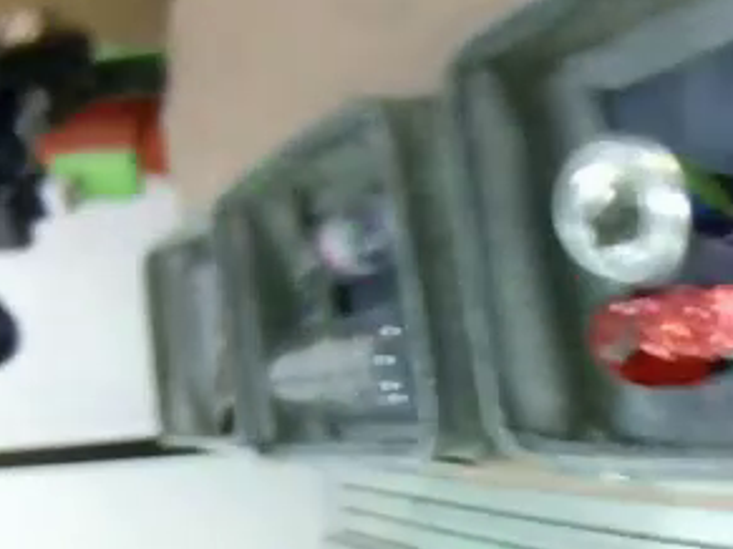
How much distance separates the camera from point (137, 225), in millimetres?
1503 mm
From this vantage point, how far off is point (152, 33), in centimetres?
140.2 cm
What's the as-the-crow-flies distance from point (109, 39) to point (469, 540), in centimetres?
96.3 cm
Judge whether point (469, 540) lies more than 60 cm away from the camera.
Yes
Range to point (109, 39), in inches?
54.9 in
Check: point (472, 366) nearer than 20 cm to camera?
No
